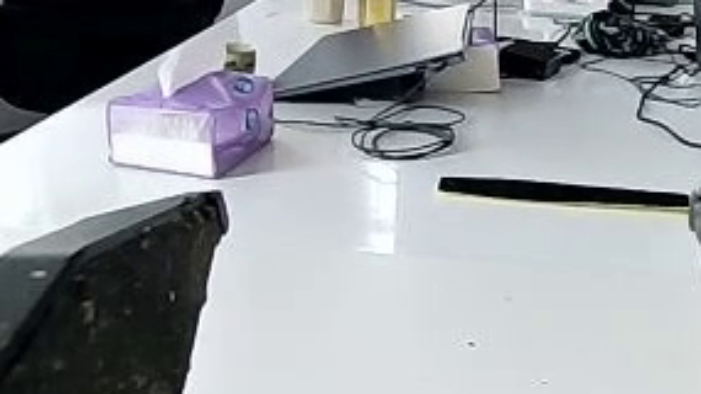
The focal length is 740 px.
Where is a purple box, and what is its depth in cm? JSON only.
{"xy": [212, 124], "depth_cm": 60.0}
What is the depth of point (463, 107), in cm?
84.7
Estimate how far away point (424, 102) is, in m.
0.843
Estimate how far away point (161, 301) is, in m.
0.082
